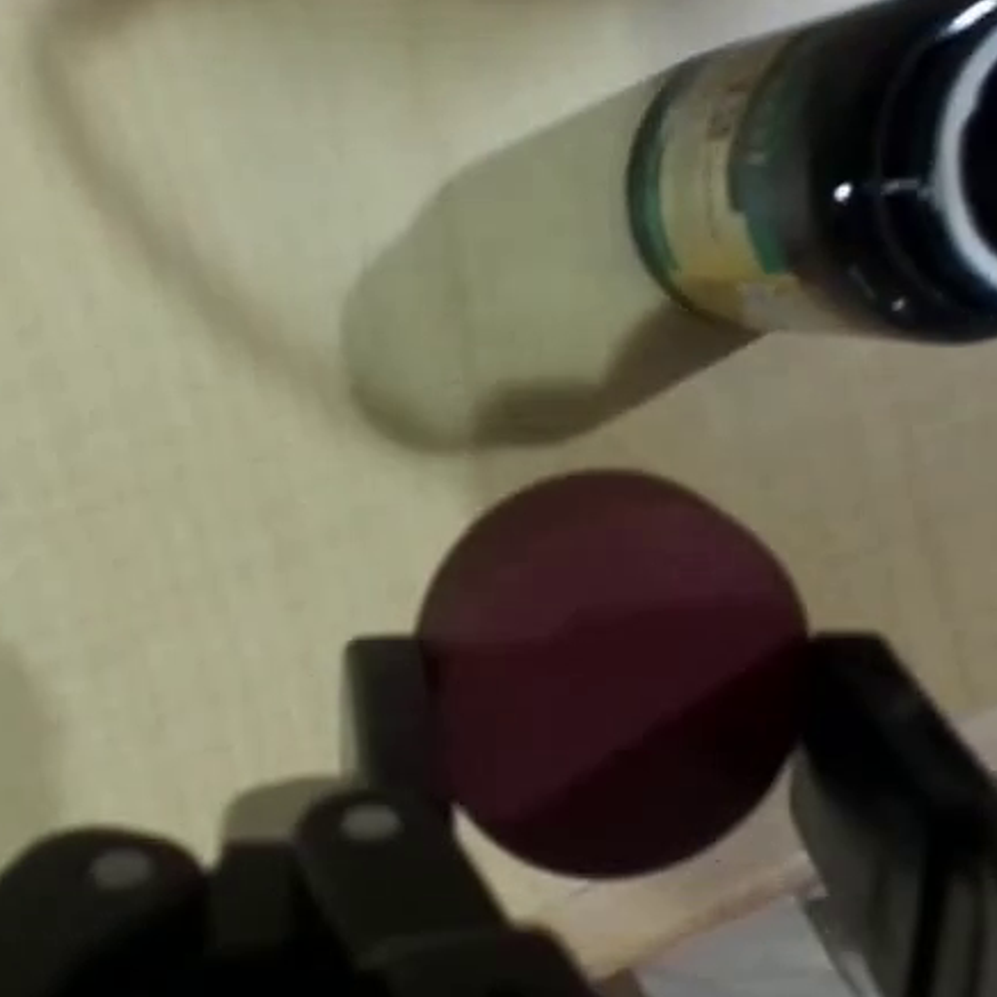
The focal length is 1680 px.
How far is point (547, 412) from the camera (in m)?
0.28
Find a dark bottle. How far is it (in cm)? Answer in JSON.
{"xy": [927, 154], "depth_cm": 19.8}
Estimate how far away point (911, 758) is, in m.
0.14
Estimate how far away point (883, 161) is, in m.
0.21
